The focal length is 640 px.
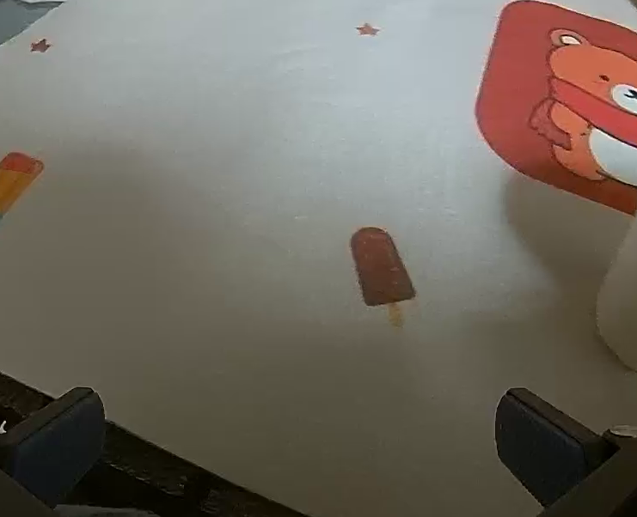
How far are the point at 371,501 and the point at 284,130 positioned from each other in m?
0.167

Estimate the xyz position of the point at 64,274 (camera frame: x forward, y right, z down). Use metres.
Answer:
(0.231, -0.096, 0.006)

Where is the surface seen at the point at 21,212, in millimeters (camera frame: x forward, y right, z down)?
(244, -122, -19)

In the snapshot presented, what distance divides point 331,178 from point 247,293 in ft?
0.225

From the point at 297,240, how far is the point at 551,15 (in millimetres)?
256

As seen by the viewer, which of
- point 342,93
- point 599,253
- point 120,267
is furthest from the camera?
point 342,93

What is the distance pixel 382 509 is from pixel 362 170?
0.475 feet

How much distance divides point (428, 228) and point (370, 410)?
85 mm

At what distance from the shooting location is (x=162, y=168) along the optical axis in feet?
0.872

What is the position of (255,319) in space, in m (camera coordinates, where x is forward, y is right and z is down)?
(0.230, -0.022, 0.022)

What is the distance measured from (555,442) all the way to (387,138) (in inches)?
7.88

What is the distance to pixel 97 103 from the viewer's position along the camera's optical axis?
286mm

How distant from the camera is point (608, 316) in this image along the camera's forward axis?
0.231 metres

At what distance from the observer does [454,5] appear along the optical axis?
1.216 ft

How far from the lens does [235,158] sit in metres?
0.274

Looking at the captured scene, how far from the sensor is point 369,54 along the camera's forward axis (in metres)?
0.329

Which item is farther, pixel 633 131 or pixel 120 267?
pixel 633 131

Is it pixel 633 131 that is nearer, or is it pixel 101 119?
pixel 101 119

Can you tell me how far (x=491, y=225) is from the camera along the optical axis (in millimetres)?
267

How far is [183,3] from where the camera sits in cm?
34.4

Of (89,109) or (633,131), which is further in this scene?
(633,131)

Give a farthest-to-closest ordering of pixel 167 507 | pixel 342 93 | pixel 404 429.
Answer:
1. pixel 342 93
2. pixel 404 429
3. pixel 167 507

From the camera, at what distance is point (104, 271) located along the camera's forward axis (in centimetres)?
23.3
